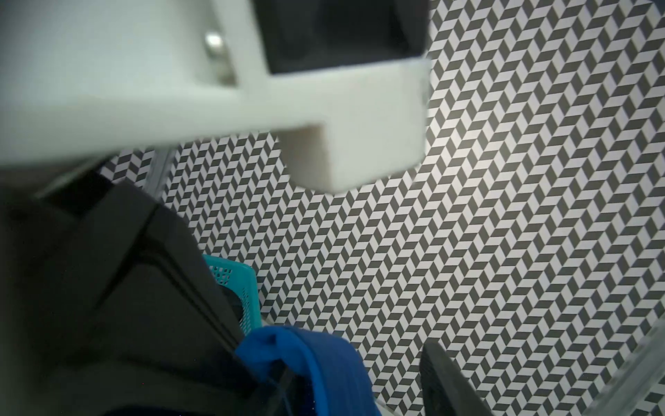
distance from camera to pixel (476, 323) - 0.490 m
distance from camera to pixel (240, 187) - 0.615 m
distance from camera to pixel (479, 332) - 0.490 m
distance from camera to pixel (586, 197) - 0.423 m
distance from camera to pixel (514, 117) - 0.440 m
